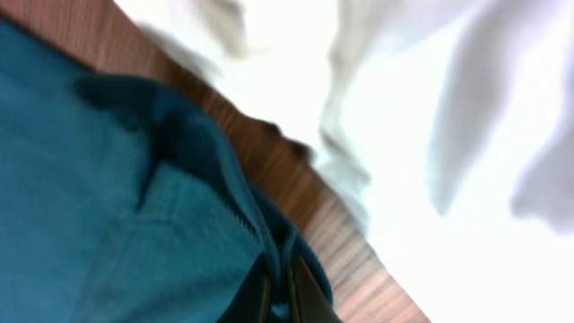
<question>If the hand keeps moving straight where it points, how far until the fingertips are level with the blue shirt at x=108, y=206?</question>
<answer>4.3 centimetres</answer>
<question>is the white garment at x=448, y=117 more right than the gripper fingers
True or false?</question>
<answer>true</answer>
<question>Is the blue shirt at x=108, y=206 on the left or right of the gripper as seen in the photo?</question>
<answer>left</answer>
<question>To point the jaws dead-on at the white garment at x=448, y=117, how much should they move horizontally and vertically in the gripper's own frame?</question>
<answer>4.5 centimetres right and 4.9 centimetres up</answer>
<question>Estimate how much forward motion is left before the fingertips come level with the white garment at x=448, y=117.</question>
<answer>0.6 centimetres</answer>
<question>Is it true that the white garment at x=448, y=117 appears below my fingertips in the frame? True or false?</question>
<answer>false</answer>
